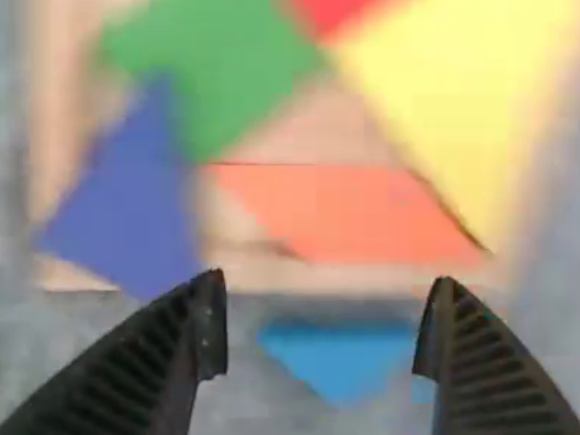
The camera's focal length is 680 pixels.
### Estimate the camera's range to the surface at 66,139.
About 14.9 cm

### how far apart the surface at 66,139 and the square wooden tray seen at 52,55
About 2.0 cm

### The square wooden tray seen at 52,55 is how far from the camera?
About 13.7 cm

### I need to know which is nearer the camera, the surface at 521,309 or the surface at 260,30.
The surface at 260,30

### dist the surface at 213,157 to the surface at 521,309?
About 11.3 cm

